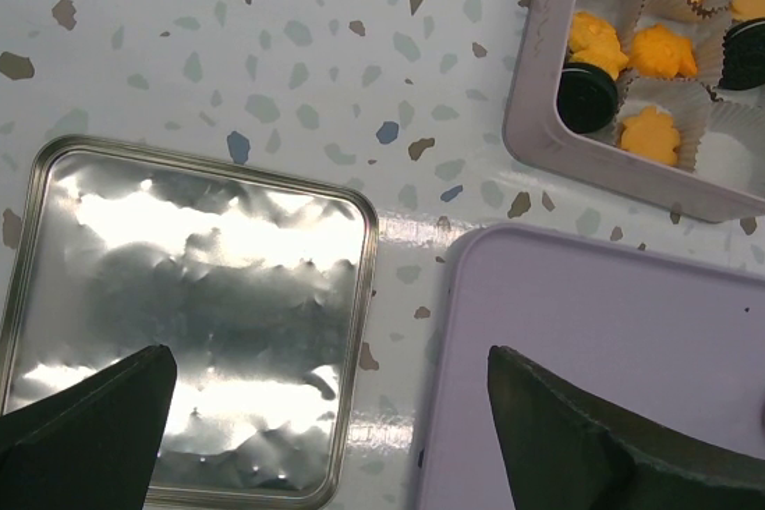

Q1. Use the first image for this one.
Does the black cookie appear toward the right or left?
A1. right

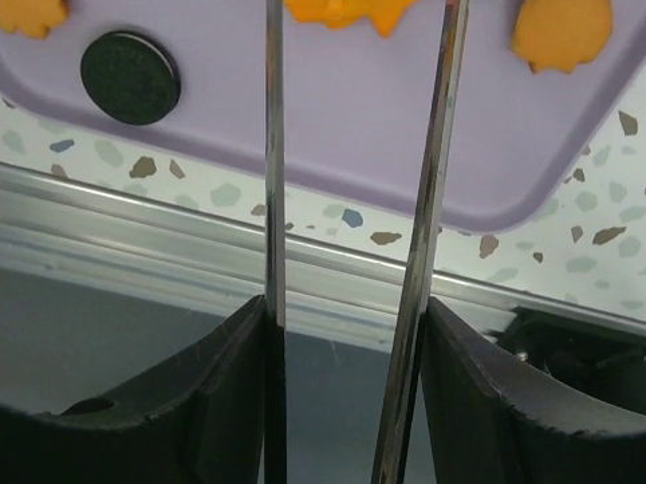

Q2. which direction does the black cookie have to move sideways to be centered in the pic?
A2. right

